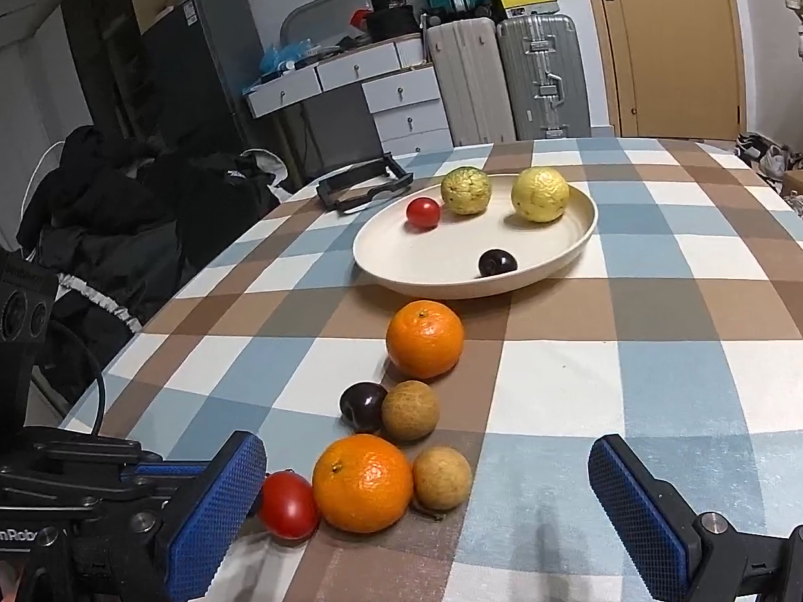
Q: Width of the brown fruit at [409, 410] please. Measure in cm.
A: 2.8 centimeters
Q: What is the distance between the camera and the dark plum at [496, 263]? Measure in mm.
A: 264 millimeters
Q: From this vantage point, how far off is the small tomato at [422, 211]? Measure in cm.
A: 36.2 centimeters
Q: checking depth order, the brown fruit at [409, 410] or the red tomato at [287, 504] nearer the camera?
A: The red tomato
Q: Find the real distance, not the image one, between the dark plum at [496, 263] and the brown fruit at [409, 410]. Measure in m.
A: 0.130 meters
